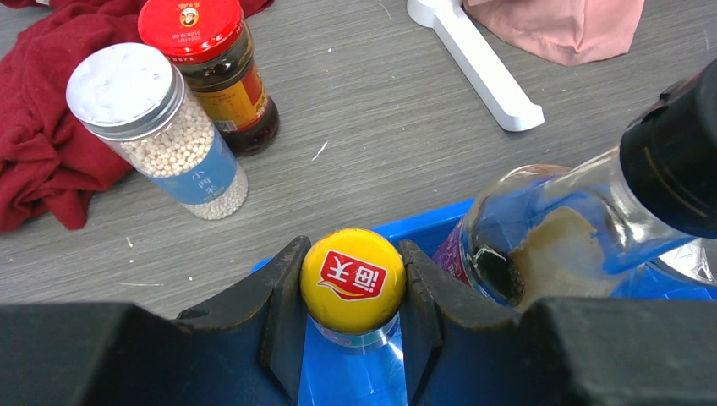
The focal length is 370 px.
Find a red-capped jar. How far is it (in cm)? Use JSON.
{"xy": [195, 30], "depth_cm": 22.6}
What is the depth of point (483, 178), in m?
0.336
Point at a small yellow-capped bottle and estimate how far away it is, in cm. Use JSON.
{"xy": [352, 270], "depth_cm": 11.1}
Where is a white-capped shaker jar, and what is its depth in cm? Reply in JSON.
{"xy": [133, 103], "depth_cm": 19.1}
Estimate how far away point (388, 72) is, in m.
0.381
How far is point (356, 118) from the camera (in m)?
0.361
